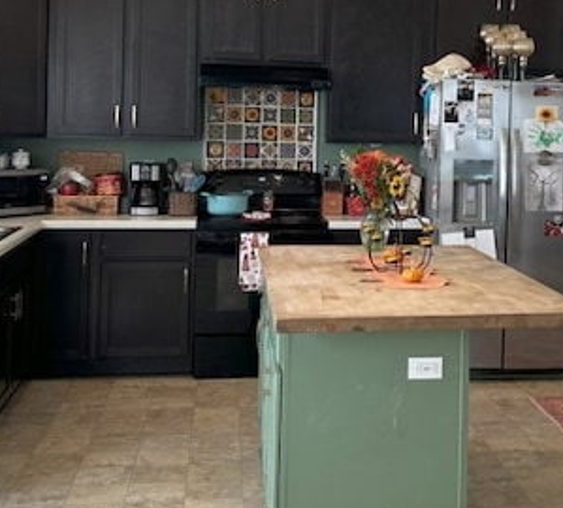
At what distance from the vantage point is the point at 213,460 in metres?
4.30

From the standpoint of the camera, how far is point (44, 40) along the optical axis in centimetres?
554

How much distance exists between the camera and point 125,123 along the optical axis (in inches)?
224

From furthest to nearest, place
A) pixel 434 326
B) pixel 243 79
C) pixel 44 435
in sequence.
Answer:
pixel 243 79 → pixel 44 435 → pixel 434 326

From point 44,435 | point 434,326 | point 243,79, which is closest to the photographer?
point 434,326

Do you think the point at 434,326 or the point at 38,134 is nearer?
the point at 434,326

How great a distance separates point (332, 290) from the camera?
10.3 feet

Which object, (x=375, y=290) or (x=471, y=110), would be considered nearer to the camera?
(x=375, y=290)

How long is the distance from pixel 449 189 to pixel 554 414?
1393 millimetres

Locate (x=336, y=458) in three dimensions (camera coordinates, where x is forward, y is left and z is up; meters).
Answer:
(3.08, -0.18, -0.64)

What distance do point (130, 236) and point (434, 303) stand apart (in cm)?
288

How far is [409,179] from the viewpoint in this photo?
11.1 ft

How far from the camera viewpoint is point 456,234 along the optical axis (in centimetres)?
539

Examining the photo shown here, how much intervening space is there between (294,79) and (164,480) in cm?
257

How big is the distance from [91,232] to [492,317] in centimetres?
317

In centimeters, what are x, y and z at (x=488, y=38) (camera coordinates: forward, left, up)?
(543, -124, 128)

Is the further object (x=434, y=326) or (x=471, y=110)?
(x=471, y=110)

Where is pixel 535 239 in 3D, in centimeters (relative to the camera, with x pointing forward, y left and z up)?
(536, -147, 8)

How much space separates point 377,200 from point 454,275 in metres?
0.42

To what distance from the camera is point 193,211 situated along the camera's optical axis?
19.0 ft

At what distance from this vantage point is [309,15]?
561 centimetres

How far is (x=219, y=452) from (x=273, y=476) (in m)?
1.29

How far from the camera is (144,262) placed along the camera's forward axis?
217 inches
